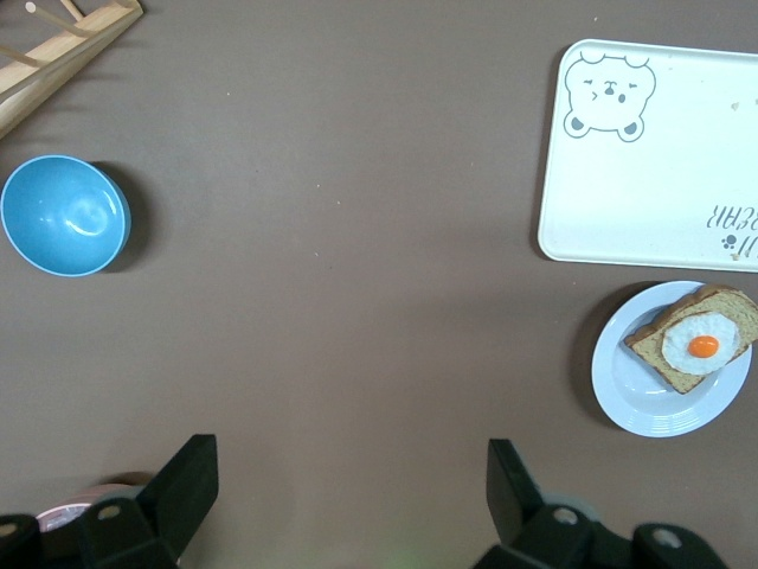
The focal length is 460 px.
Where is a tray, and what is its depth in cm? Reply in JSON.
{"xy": [651, 177], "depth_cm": 58.7}
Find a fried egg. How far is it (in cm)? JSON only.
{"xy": [701, 343], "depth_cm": 58.2}
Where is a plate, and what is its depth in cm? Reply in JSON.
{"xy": [633, 394], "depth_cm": 63.1}
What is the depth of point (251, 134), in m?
0.553
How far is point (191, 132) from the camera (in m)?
0.549
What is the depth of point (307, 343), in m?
0.608
